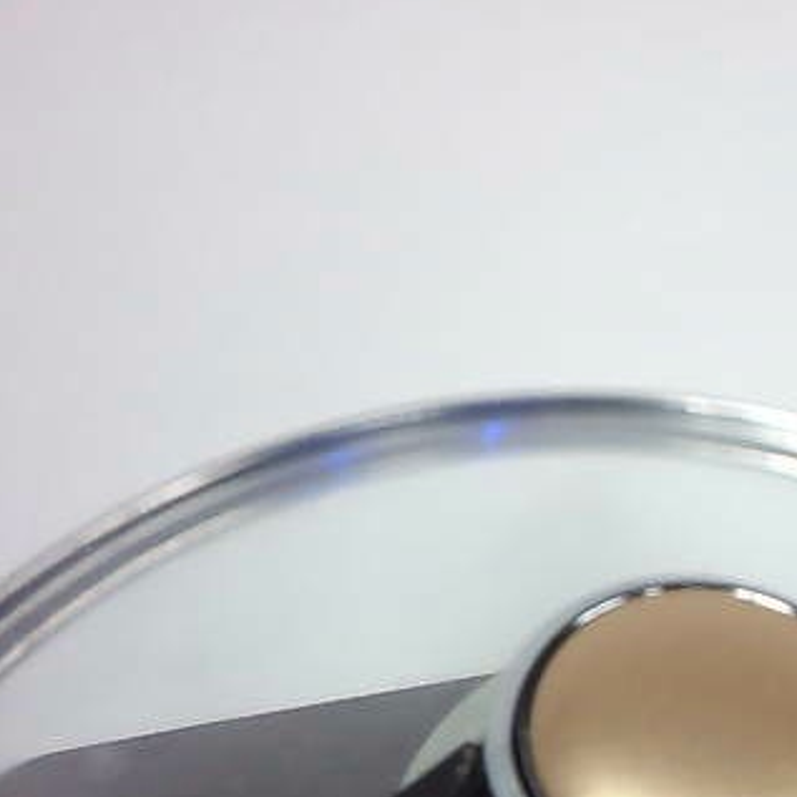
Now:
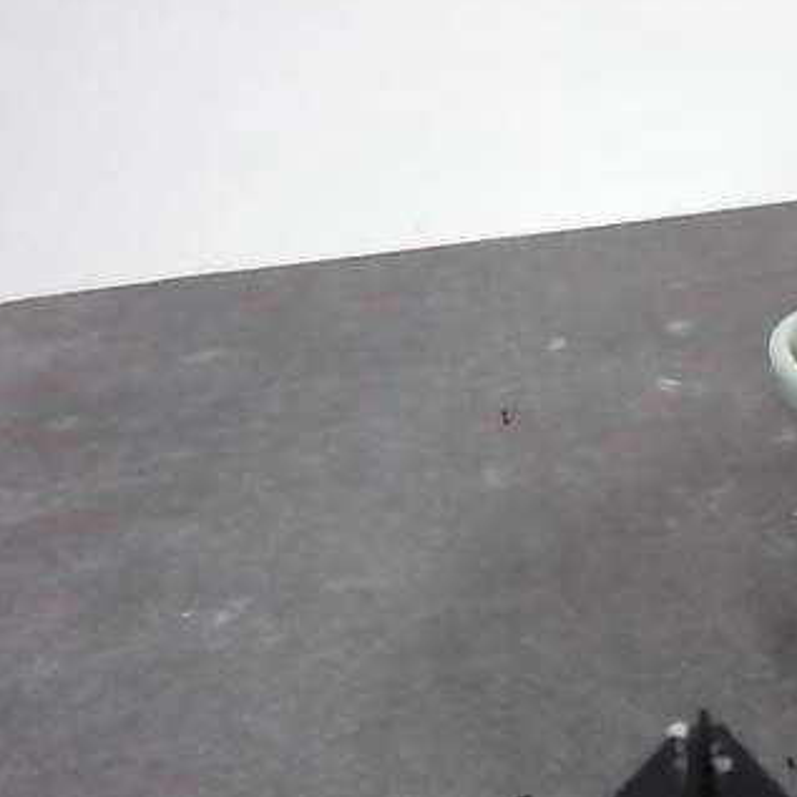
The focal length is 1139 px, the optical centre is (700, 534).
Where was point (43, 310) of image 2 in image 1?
[57, 782]
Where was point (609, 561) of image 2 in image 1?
out of view
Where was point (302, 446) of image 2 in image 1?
out of view
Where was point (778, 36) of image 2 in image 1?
[709, 539]
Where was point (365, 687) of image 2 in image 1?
out of view
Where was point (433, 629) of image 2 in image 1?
out of view
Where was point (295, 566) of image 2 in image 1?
out of view
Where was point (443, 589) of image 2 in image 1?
out of view
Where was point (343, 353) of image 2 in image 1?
out of view
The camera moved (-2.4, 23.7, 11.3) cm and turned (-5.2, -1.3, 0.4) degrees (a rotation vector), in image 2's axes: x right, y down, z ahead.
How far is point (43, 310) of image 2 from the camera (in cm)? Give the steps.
Same point in image 1: (57, 782)
Lens distortion: small
Without the rotation = (57, 782) rotated by (5.2, 1.3, -0.4) degrees = (102, 677)
Shift in y = 677 - 310 = 367 px
Pixels from centre = 677 - 534 = 143 px
Depth = (focal length * move down - pixels from centre * move ahead) / shift = (1139 * 23.7 - 143 * 11.3) / 367 = (26994.3 - 1615.9) / 367 = 25378.4 / 367 = 69.2 cm
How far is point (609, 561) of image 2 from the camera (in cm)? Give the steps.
Same point in image 1: out of view, so can't triangulate
Estimated depth ~ 40.4 cm
